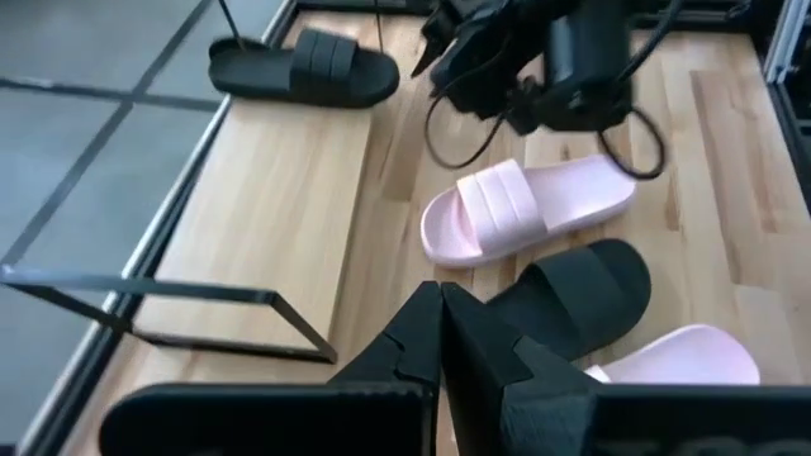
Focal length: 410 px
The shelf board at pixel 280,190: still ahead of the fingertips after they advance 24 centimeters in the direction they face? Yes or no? Yes.
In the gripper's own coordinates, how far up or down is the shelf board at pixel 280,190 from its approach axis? 6.3 centimeters down.
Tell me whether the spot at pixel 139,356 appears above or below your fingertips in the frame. Below.
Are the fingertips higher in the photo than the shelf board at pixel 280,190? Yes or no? No.
